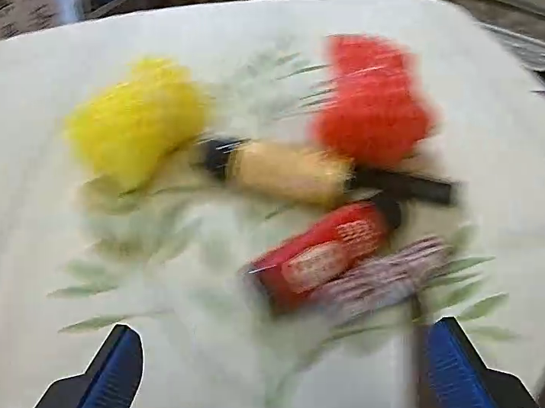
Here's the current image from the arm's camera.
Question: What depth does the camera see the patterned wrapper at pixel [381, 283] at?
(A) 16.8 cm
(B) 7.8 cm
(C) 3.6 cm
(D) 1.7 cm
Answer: A

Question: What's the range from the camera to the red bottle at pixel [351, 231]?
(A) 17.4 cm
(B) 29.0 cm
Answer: A

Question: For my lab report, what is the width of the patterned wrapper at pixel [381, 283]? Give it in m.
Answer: 0.019 m

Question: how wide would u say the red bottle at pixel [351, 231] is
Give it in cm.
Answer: 2.1 cm

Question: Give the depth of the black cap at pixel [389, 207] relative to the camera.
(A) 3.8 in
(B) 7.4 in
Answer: B

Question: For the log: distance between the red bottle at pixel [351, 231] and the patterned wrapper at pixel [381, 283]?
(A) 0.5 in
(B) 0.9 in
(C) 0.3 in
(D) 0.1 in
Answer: B

